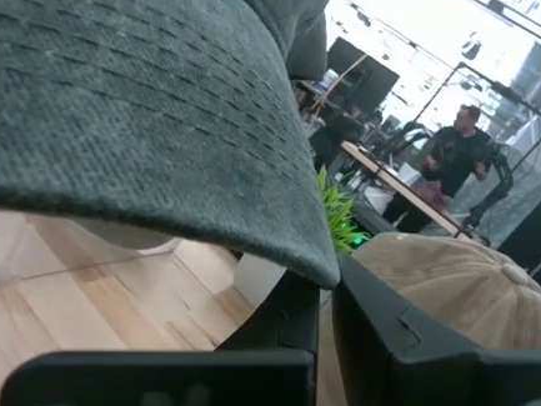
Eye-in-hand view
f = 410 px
From where the picture was taken, pixel [452, 203] is about 329 cm away.
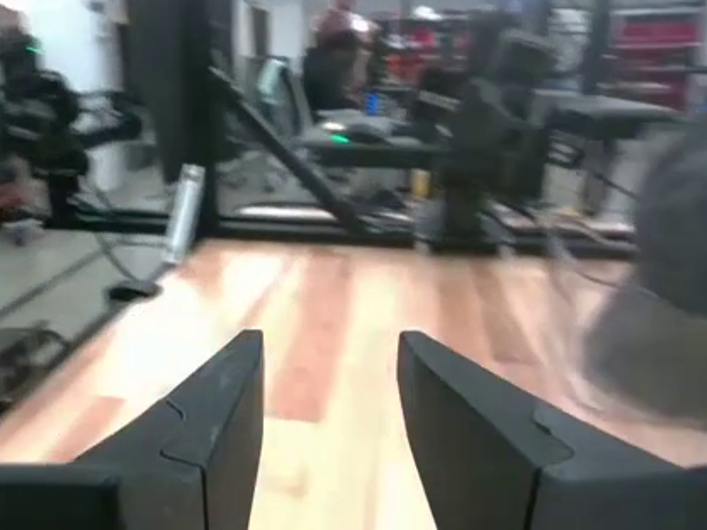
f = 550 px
From where the picture was taken, pixel [305, 337] is about 52 cm away.
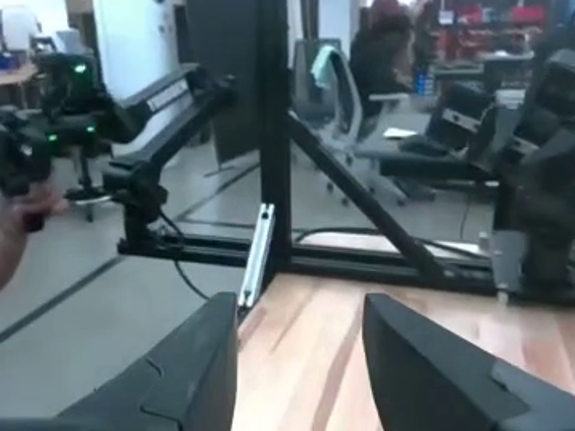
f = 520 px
From where the picture was taken, pixel [569, 197] is about 48 cm away.
